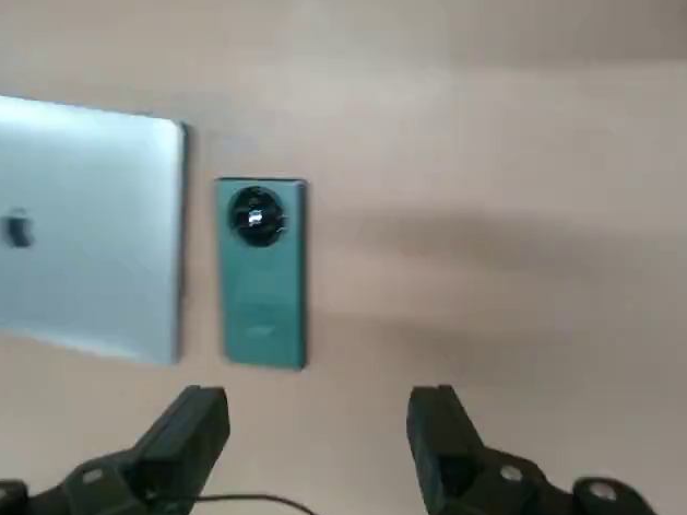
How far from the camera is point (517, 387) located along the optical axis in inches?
12.69

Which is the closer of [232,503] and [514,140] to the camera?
[514,140]

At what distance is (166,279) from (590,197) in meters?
0.33

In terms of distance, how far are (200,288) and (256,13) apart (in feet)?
0.70

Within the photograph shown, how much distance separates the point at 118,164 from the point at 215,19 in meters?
0.13

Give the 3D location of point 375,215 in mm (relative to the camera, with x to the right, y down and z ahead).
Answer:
(24, -31, 315)

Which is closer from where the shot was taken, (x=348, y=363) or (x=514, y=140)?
(x=514, y=140)

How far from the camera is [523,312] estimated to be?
309 millimetres

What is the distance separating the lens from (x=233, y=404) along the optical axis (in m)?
0.38

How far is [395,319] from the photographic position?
0.33 meters

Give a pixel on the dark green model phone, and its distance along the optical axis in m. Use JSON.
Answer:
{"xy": [261, 276], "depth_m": 0.333}

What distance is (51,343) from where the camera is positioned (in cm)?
39.5

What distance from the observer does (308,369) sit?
35.3cm

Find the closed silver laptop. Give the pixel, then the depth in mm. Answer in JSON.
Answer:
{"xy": [84, 269], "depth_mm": 364}

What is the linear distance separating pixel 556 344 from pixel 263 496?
0.29 meters

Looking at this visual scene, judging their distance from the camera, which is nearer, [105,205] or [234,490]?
[105,205]

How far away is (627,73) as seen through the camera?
10.42 inches

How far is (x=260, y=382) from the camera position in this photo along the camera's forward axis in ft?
1.20

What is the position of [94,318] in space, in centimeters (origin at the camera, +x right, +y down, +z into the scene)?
(-22.1, 5.4, 37.5)
